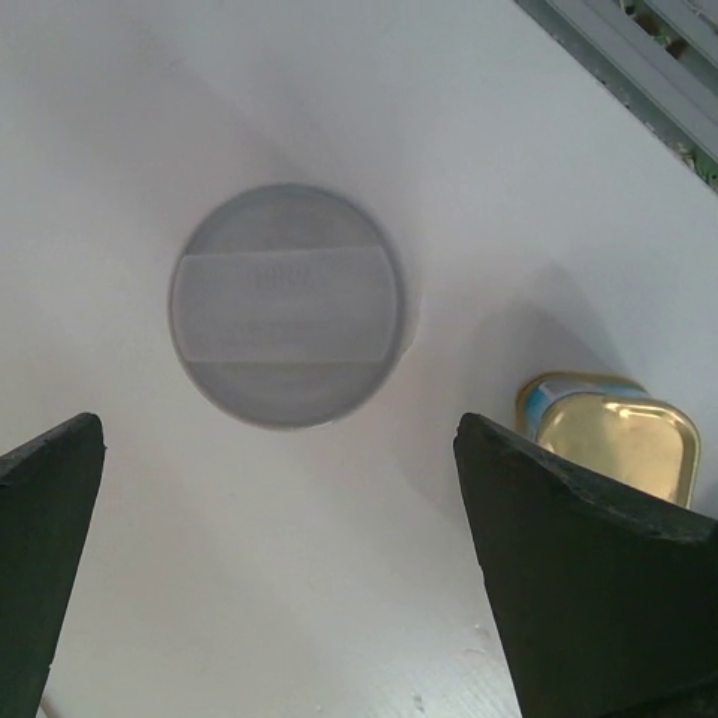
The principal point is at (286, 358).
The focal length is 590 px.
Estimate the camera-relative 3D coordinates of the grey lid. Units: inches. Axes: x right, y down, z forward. (0.0, -0.5, 6.0)
